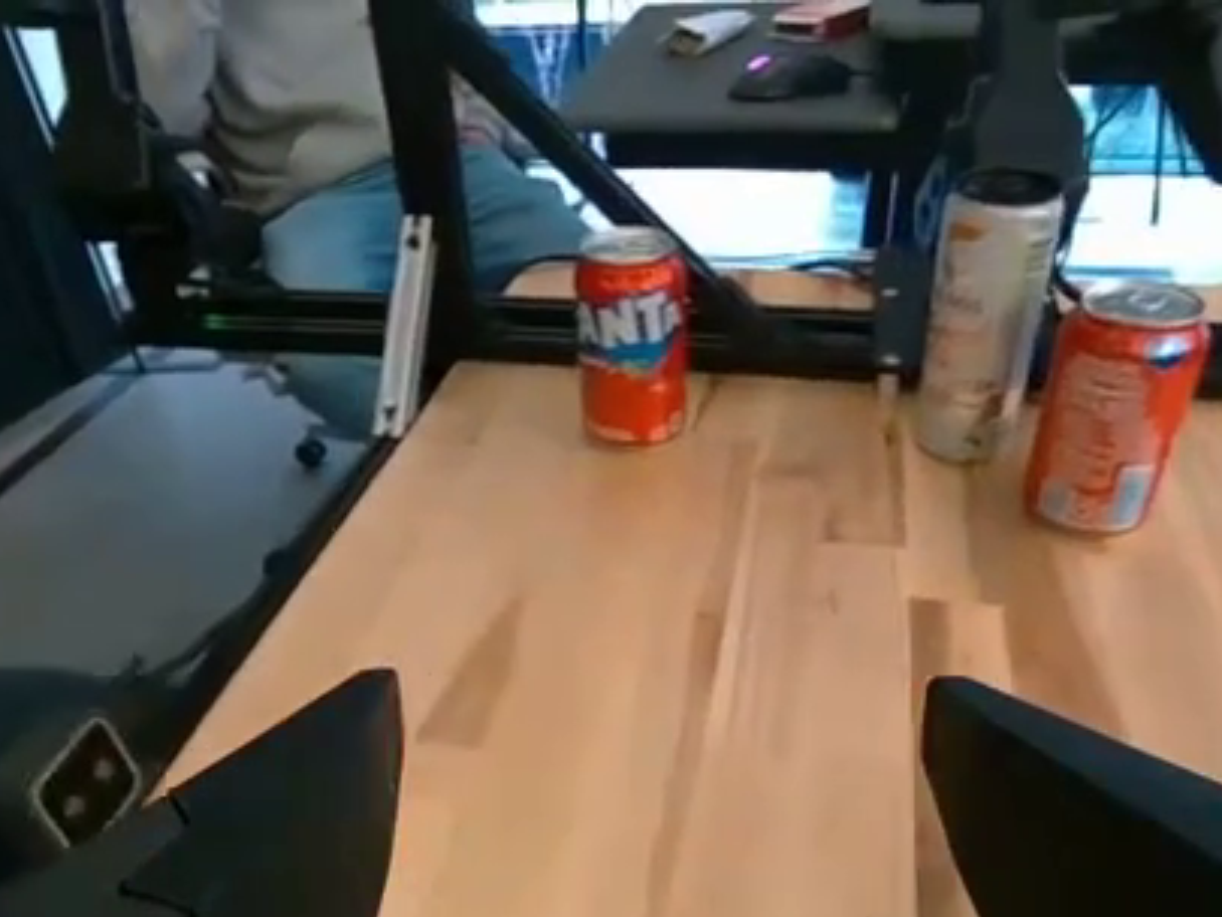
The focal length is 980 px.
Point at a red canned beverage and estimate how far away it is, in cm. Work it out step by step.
Position in the image: (632, 276)
Endpoints: (632, 227), (632, 444)
Span in pixels = 444 - 227 = 217 px
Physical span ≈ 12.7 cm
Depth = focal length × physical span / span in pixels = 980 × 12.7 / 217 = 57.4 cm
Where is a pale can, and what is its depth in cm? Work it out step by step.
Position in the image: (1003, 224)
Endpoints: (952, 461), (1013, 169)
Span in pixels = √((1013 - 952)² + (461 - 169)²) = 298 px
Physical span ≈ 16.3 cm
Depth = focal length × physical span / span in pixels = 980 × 16.3 / 298 = 53.6 cm
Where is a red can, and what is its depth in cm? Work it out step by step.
Position in the image: (1136, 336)
Endpoints: (1070, 529), (1153, 283)
Span in pixels = √((1153 - 1070)² + (529 - 283)²) = 260 px
Physical span ≈ 12.7 cm
Depth = focal length × physical span / span in pixels = 980 × 12.7 / 260 = 47.9 cm
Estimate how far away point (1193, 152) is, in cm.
37.7
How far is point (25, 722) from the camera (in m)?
0.399
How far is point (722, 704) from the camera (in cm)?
44.2
